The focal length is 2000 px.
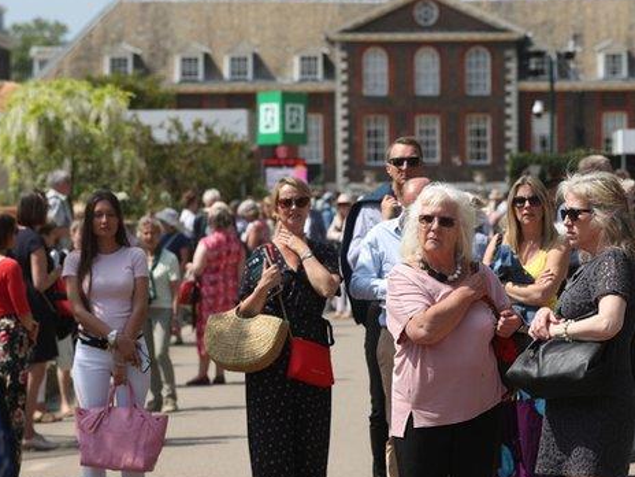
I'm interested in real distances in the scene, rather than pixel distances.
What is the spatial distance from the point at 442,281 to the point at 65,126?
32.1 metres

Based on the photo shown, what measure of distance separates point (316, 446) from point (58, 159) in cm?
2929

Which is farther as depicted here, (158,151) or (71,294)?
(158,151)

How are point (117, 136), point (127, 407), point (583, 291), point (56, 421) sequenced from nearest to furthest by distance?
point (583, 291)
point (127, 407)
point (56, 421)
point (117, 136)

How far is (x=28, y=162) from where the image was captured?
38.8m

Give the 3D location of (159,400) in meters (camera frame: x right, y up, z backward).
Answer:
(-1.45, -1.49, -18.40)

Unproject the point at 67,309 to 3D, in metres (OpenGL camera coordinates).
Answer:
(-1.94, -0.55, -15.62)

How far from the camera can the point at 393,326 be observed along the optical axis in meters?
8.11

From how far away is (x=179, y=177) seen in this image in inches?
1832

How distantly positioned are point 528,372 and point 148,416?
3.19 meters

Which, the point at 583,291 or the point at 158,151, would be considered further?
the point at 158,151

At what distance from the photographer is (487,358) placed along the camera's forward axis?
8.04 meters

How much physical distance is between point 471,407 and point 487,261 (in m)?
2.50

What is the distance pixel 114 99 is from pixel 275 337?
32.2m

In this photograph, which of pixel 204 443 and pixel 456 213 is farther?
pixel 204 443

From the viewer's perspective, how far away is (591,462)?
298 inches

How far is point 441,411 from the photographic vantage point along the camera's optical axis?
7.93 meters

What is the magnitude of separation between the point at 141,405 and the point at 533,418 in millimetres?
2109

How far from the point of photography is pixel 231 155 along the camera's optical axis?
48.8 metres

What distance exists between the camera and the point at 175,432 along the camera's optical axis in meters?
16.6

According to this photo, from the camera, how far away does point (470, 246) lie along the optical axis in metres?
8.20

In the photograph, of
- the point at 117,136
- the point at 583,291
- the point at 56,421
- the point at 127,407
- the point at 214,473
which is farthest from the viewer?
the point at 117,136

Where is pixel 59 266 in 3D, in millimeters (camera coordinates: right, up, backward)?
(-2077, -227, -16199)
